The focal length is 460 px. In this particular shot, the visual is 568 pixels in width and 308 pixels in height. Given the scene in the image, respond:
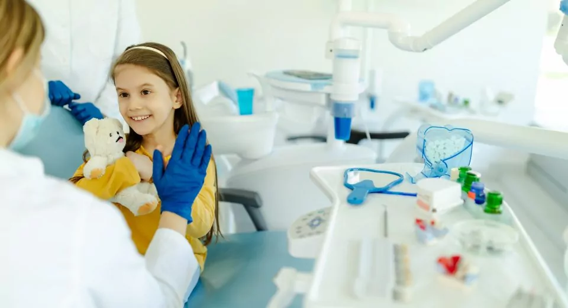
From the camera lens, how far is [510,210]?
77cm

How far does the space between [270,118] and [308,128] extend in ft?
2.43

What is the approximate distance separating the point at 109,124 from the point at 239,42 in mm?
1166

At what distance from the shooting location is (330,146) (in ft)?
5.14

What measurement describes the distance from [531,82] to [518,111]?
139 millimetres

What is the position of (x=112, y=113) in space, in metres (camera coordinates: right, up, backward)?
(-0.51, 0.12, -1.37)

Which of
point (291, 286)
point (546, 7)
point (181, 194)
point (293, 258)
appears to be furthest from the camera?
point (546, 7)

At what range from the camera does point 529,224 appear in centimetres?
169

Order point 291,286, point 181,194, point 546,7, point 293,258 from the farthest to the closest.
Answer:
point 546,7
point 293,258
point 181,194
point 291,286

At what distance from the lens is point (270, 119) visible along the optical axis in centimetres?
146

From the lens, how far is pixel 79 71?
4.27 feet

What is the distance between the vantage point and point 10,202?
1.71ft

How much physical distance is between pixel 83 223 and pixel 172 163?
1.18ft

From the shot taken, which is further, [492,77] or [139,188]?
[492,77]

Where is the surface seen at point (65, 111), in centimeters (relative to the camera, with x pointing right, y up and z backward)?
(-57, 11, -121)

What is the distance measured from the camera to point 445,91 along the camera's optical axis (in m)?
2.13

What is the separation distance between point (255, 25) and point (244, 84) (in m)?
0.27

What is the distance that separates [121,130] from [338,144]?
76 centimetres

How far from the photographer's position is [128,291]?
0.64 meters

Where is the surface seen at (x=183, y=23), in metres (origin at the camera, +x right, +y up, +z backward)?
(-0.44, 0.57, -2.04)

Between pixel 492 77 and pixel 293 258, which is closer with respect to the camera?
pixel 293 258

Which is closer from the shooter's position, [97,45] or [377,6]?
[97,45]

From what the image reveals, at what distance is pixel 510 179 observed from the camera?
6.64 ft
